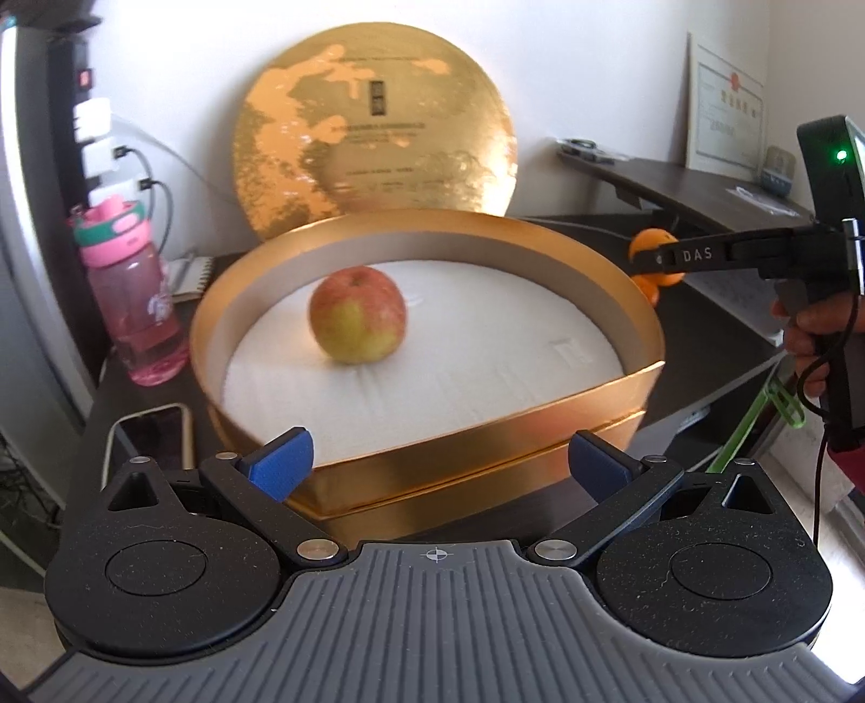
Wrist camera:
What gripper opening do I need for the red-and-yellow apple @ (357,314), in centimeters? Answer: 7.6 centimeters
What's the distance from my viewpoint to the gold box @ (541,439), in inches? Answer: 8.5 inches
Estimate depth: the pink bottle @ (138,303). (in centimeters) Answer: 26.5 centimeters
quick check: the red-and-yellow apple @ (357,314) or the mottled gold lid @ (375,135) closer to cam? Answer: the red-and-yellow apple
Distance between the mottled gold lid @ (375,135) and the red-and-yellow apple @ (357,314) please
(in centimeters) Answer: 26.8 centimeters
